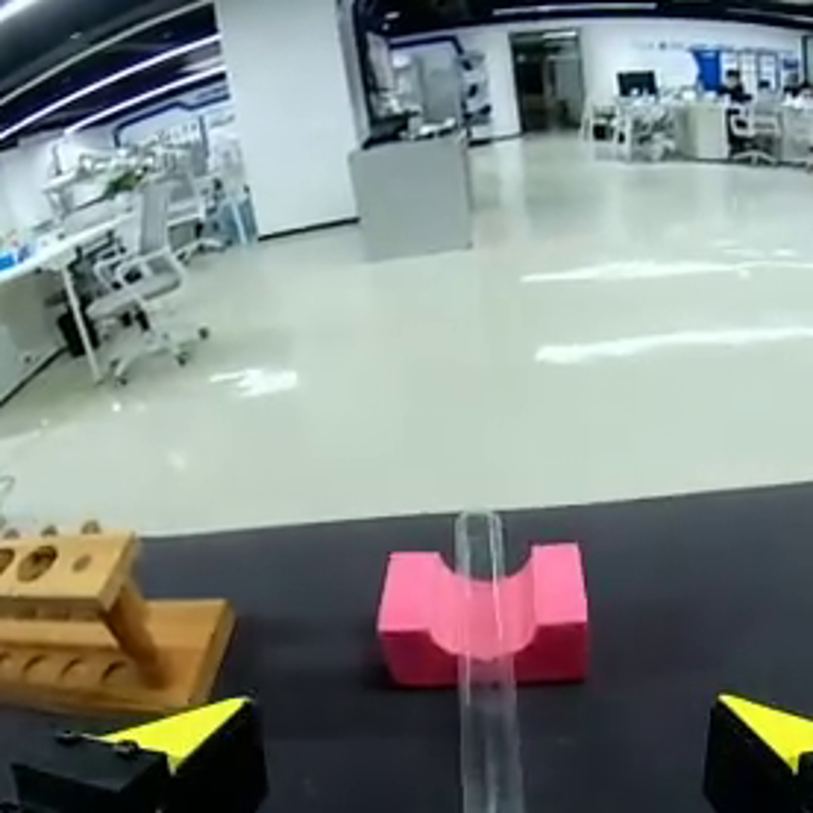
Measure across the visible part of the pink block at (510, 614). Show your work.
Real size ≈ 7.6 cm
Endpoints: (379, 622), (584, 611)
Size in pixels = sqrt((584 - 379)^2 + (622 - 611)^2) = 205 px
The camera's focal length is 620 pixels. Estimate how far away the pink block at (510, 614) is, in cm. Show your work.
Depth = focal length * real size / size in pixels = 620 * 7.6 / 205 = 23.0 cm
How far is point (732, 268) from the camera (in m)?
3.050
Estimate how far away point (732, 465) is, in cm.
174.3
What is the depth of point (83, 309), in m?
2.741
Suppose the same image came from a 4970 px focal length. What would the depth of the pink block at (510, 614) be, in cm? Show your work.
Depth = focal length * real size / size in pixels = 4970 * 7.6 / 205 = 184.3 cm
